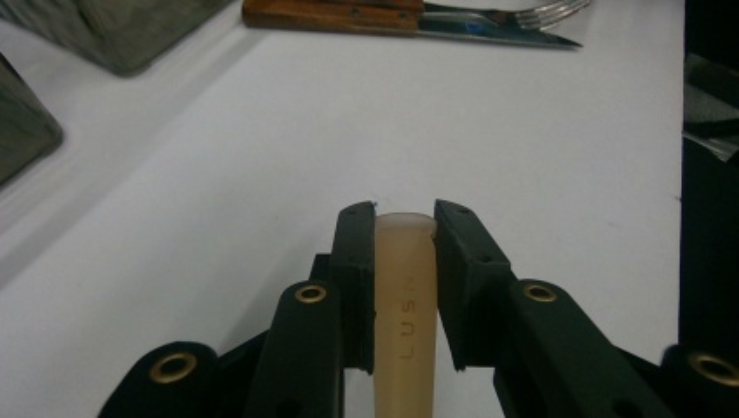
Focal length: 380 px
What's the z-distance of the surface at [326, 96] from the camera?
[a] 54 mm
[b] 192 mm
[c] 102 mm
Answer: b
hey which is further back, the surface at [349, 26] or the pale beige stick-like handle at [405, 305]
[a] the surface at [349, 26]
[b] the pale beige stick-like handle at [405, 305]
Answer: a
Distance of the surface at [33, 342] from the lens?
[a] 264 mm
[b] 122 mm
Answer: b
